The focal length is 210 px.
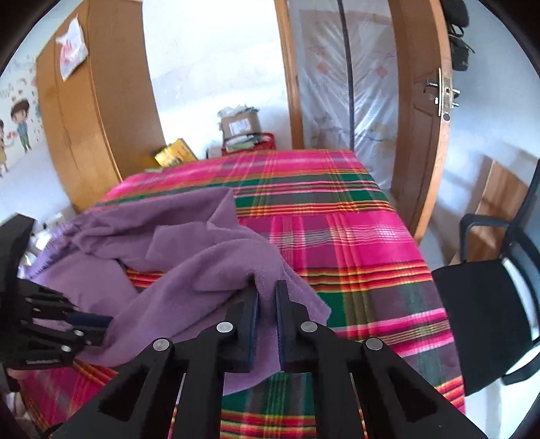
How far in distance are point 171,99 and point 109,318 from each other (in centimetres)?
151.8

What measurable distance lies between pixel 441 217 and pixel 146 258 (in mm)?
1557

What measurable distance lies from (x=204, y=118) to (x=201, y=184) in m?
1.076

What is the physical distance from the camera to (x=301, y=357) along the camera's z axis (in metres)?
0.064

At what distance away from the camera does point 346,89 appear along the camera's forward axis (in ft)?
3.890

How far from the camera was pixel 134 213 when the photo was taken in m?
0.257

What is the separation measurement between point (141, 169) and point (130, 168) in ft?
0.345

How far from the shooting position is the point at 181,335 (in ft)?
0.443

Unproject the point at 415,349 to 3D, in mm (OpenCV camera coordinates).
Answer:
(126, 100, 124)

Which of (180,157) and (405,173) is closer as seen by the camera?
(405,173)

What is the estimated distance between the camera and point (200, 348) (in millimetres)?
63

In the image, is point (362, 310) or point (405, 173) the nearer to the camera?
point (362, 310)

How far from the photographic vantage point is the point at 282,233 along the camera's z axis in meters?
0.269

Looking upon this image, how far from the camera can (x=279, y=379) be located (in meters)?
0.132

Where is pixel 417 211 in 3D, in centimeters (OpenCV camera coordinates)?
(64.1, -9.0, 72.9)

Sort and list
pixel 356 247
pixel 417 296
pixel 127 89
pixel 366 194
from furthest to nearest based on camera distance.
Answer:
pixel 127 89, pixel 366 194, pixel 356 247, pixel 417 296

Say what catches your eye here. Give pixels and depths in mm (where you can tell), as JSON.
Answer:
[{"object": "latch", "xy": [442, 93]}, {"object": "door", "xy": [422, 152], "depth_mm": 708}, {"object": "bedcover", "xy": [354, 236], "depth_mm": 243}]

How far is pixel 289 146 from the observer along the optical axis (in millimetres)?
1296
